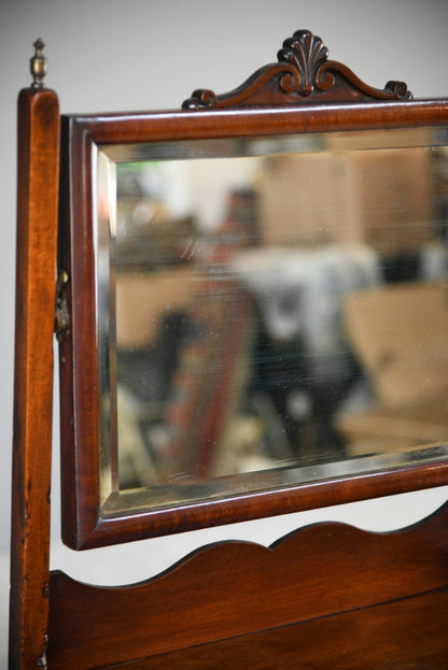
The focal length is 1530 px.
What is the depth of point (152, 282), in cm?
163.7
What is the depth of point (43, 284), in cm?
155.2
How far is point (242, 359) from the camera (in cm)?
170.3
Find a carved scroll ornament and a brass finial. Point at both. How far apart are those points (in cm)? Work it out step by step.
Carved scroll ornament: pixel (298, 82), depth ~ 167.7 cm
Brass finial: pixel (38, 65), depth ~ 153.4 cm
Gap in the image plane ~ 26.9 cm
Depth gap = 167.7 - 153.4 = 14.3 cm
Distance = sqrt(gap in the image plane**2 + depth gap**2) = sqrt(26.9**2 + 14.3**2) = 30.5 cm
